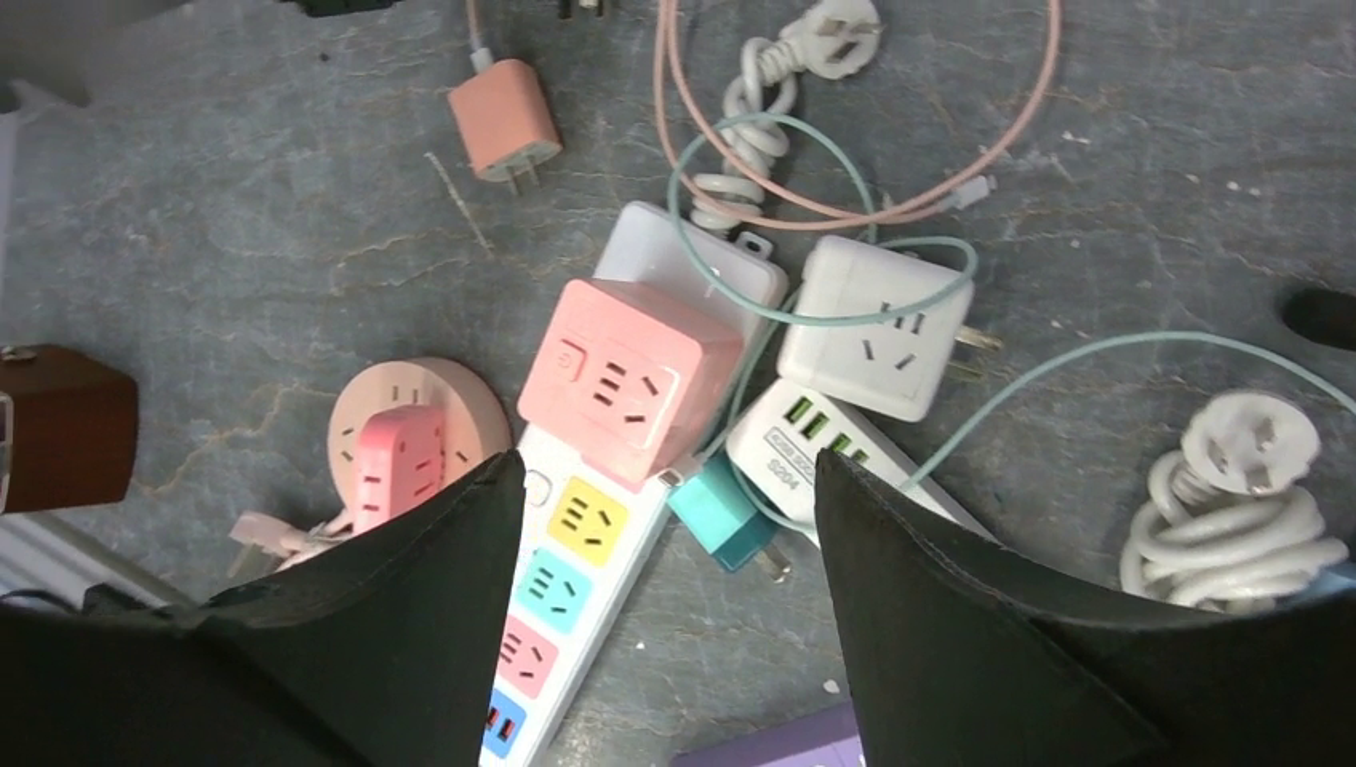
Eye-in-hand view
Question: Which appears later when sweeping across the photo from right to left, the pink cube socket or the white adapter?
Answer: the pink cube socket

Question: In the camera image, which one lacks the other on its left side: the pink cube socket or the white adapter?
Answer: the pink cube socket

